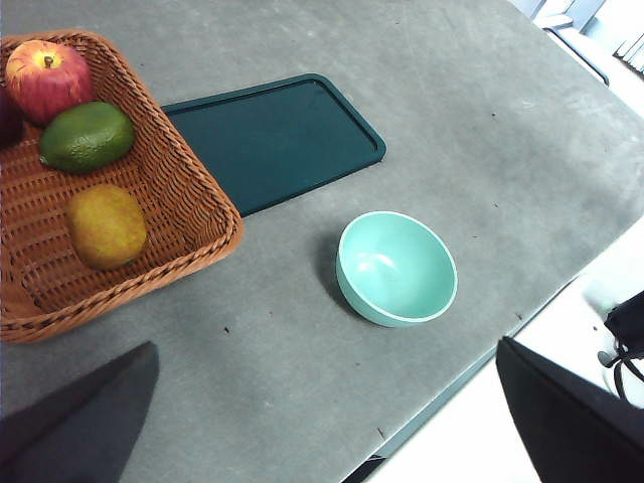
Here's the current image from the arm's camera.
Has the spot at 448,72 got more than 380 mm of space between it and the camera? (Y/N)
Y
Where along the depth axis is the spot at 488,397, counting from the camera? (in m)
It's about 0.446 m away.
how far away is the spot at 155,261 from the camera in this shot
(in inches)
Close to 15.9 in.
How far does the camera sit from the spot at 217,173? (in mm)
The spot at 217,173 sits about 488 mm away.
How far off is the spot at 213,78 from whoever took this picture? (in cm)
I'd estimate 57.3 cm.
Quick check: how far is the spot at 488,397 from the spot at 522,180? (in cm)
It's about 34.2 cm.
